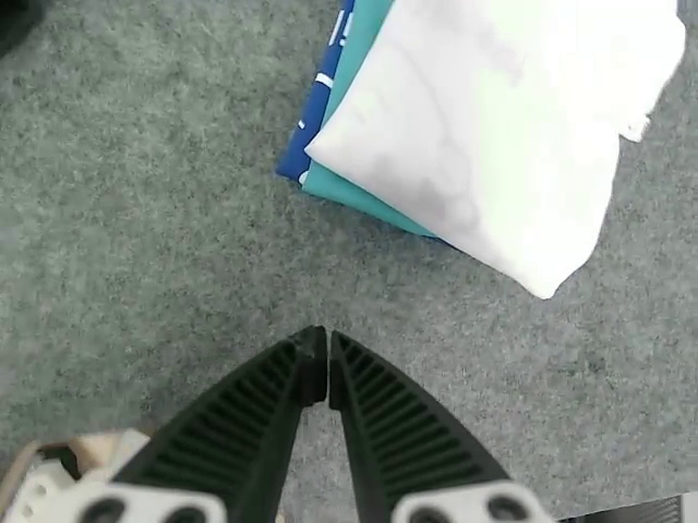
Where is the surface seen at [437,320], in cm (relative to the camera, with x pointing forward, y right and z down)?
(29.1, 4.6, 3.5)

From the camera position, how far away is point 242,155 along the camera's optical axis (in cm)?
25.5

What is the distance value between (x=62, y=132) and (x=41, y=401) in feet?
0.425

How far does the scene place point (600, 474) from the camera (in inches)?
12.98

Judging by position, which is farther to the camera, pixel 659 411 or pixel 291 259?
pixel 659 411

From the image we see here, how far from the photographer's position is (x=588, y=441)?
32.6 cm

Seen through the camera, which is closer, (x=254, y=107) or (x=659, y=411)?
(x=254, y=107)

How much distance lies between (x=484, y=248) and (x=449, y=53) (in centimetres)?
9.2

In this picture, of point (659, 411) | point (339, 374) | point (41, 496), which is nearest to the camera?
point (339, 374)

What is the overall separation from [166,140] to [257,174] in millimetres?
47

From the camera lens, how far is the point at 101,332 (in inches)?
9.56

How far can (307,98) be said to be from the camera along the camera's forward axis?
0.262m

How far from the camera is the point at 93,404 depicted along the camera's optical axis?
0.800 feet

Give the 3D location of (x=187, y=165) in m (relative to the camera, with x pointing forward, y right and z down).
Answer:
(0.249, -0.087, -0.049)

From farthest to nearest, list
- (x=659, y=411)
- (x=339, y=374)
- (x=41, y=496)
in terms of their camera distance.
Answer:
(x=659, y=411)
(x=41, y=496)
(x=339, y=374)

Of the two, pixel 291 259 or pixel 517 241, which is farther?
pixel 291 259

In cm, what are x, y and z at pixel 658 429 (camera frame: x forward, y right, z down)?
(34.0, 20.6, 11.6)

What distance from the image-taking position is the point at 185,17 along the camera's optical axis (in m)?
0.244

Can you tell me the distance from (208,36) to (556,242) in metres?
0.199

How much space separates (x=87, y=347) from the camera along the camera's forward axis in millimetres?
242

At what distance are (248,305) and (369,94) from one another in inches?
4.87

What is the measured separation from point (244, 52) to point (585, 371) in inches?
11.04

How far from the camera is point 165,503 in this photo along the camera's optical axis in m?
0.071
